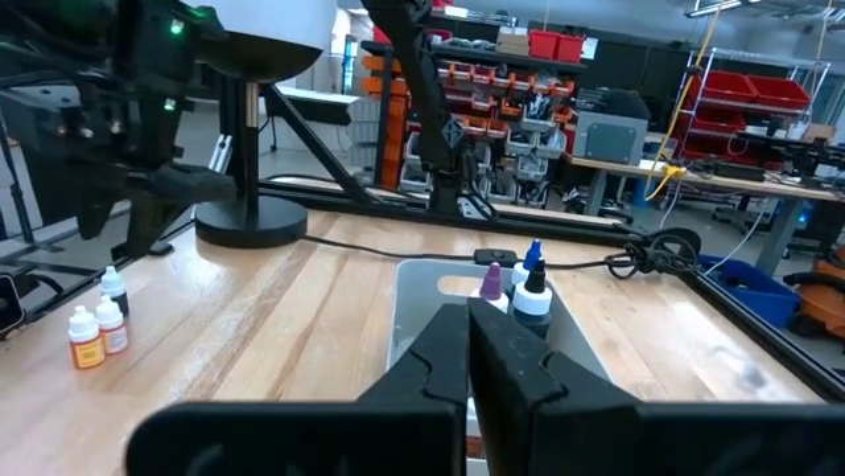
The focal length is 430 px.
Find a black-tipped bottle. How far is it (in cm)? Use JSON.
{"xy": [532, 295], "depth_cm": 31.6}
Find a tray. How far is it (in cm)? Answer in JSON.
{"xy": [420, 298], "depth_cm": 39.8}
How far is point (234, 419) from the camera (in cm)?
3.6
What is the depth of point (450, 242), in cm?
66.3
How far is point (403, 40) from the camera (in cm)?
54.9
